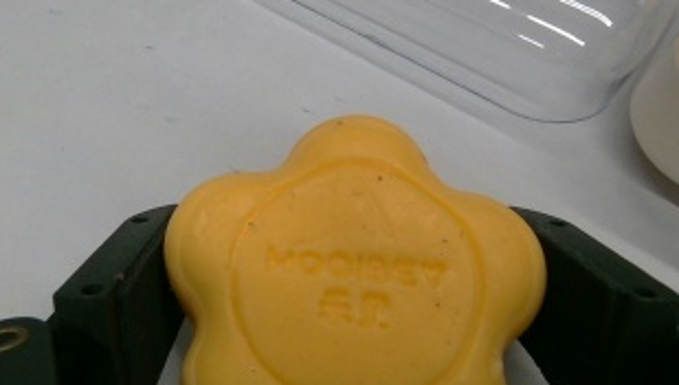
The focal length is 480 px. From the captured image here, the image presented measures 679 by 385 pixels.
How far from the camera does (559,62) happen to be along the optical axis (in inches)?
5.88

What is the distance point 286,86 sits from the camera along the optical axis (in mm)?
137

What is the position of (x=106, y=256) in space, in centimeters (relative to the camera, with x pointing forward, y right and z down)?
(7.0, -3.6, 1.0)

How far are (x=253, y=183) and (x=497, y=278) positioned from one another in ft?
0.123

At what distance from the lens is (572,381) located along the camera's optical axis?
76 mm

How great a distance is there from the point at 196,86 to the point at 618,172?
4.56 inches

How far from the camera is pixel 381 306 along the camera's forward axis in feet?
0.211

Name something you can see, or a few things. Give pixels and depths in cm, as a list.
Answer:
- flower-shaped orange soap (352, 295): 6.4 cm

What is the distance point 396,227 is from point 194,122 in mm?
82

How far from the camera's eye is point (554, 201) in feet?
0.407

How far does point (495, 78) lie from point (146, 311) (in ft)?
0.384

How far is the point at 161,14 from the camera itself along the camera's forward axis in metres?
0.150

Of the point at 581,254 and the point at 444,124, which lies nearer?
the point at 581,254

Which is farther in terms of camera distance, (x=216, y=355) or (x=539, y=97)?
(x=539, y=97)

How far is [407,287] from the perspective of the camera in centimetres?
6.5

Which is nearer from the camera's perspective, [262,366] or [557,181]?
[262,366]

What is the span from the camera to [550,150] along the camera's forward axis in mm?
132

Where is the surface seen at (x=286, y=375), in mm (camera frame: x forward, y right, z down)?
(62, -7, 24)
